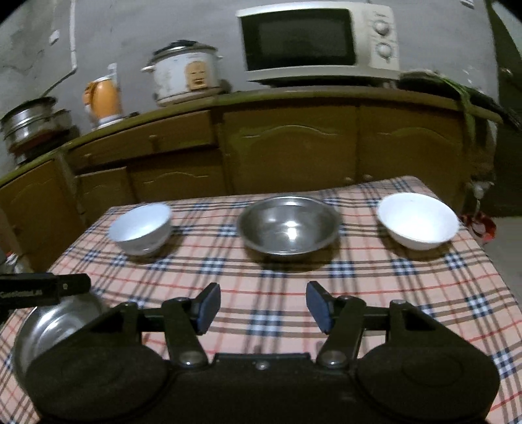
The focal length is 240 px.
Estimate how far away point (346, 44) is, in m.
0.501
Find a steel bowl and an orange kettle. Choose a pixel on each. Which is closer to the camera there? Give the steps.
Steel bowl: pixel (285, 227), depth ≈ 43.1 cm
Orange kettle: pixel (102, 102), depth ≈ 74.1 cm
Depths: 43.1 < 74.1
Closer to the camera: steel bowl
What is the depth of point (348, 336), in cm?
6.5
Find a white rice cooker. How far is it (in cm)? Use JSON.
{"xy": [185, 71], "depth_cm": 68.7}
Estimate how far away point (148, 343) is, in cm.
25.9
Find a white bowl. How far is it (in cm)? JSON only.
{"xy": [145, 218], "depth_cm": 44.8}
